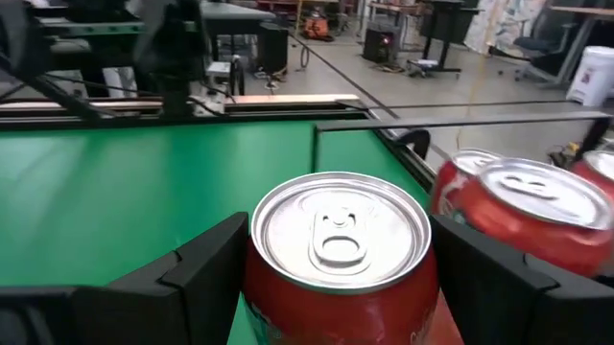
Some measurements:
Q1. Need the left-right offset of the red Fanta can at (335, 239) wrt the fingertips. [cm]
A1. Left 0.3 cm

